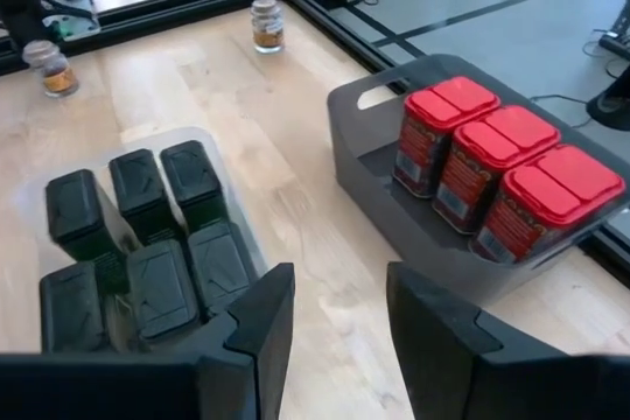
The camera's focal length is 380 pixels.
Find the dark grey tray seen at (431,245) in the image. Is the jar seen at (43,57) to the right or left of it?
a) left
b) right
a
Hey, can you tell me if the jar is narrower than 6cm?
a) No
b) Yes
b
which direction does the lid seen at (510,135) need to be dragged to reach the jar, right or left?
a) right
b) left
b
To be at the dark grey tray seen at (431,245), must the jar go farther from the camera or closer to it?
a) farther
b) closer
b
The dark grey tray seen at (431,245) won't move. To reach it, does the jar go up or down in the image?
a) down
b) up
a
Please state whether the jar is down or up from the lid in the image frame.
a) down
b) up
b
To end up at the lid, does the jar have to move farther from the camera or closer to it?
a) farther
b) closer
b
